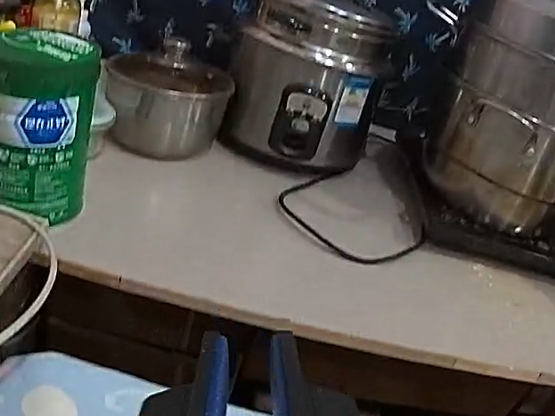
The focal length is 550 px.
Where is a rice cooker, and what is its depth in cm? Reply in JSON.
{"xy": [309, 66], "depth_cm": 73.6}
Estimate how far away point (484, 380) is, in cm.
69.5
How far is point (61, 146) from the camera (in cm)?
52.0
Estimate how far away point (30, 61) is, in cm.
46.5
